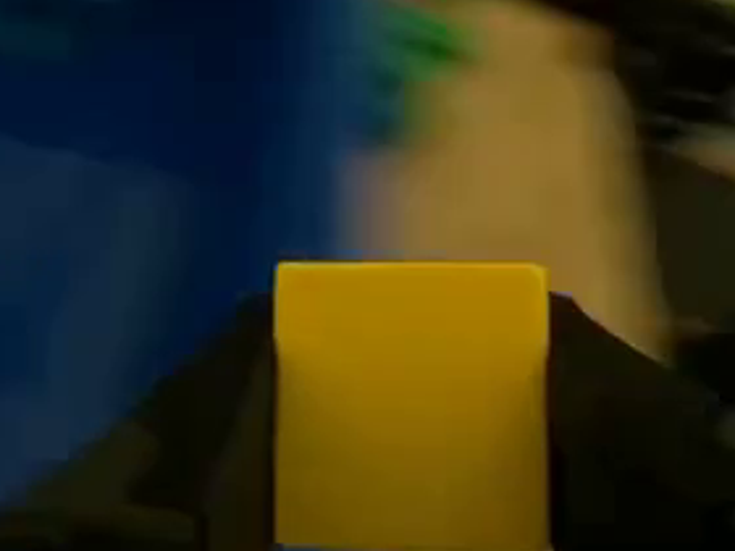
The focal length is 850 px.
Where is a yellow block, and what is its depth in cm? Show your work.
Location: (410, 342)
Endpoints: (412, 263), (412, 547)
Apparent span = 547 − 263 = 284 px
Physical span ≈ 3.0 cm
Depth = focal length × physical span / apparent span = 850 × 3.0 / 284 = 9.0 cm
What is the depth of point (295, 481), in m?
0.090
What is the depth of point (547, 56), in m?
0.678
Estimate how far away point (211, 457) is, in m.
0.064
